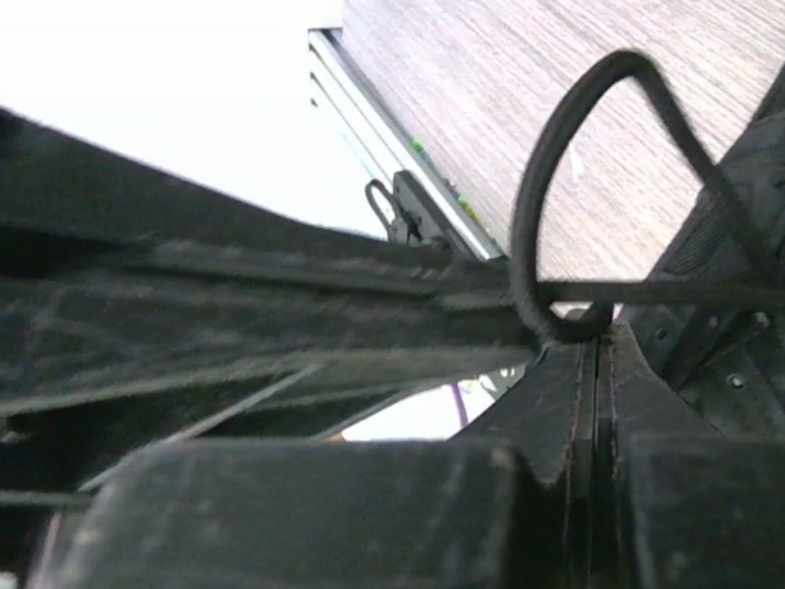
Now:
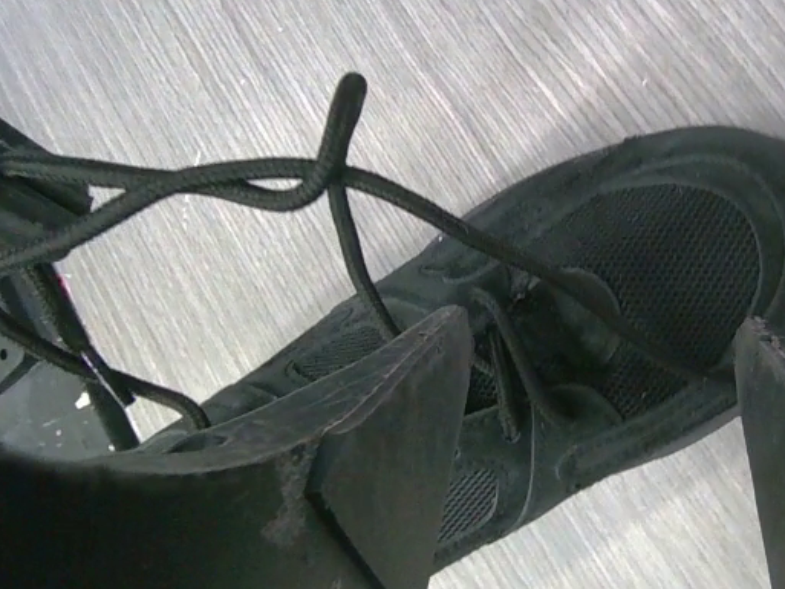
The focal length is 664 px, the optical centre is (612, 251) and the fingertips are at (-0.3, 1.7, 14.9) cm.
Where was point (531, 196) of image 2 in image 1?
out of view
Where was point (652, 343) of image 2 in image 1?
out of view
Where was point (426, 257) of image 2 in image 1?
[759, 111]
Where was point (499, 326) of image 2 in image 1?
out of view
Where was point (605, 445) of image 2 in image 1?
out of view
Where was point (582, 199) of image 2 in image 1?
out of view
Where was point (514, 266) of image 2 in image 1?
out of view
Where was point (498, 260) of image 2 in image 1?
out of view
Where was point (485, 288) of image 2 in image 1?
out of view
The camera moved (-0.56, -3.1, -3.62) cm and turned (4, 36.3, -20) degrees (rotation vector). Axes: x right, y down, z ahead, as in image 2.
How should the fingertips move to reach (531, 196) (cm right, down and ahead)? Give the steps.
Match in image 1: out of view, so can't triangulate
Depth ~ 19.6 cm
Right of the camera = (x - centre x) * depth / focal length = (531 - 612) * 19.6 / 664 = -2.4 cm
Down from the camera = (y - centre y) * depth / focal length = (196 - 251) * 19.6 / 664 = -1.6 cm
From the fingertips = (right, down, depth) - fingertips = (-2.4, -1.6, 19.6) - (-0.3, 1.7, 14.9) = (-2.1, -3.3, 4.7) cm
Between the fingers? no
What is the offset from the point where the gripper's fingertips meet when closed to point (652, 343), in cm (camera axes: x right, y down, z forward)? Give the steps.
Match in image 1: out of view, so can't triangulate
Depth ~ 16.7 cm
Right of the camera = (x - centre x) * depth / focal length = (652 - 612) * 16.7 / 664 = 1.0 cm
Down from the camera = (y - centre y) * depth / focal length = (343 - 251) * 16.7 / 664 = 2.3 cm
From the fingertips = (right, down, depth) - fingertips = (1.0, 2.3, 16.7) - (-0.3, 1.7, 14.9) = (1.3, 0.6, 1.8) cm
Between the fingers? maybe
